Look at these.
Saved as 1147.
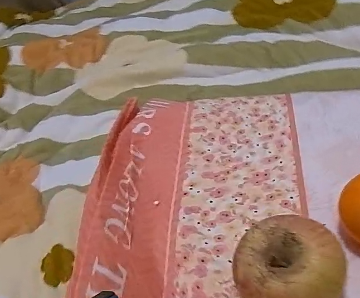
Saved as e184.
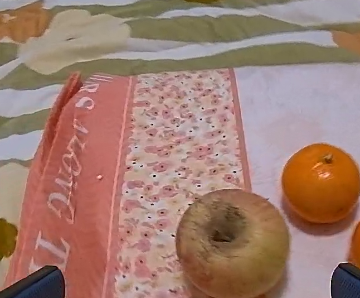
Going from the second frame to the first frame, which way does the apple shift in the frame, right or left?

Right.

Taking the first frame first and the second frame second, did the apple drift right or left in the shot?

Left.

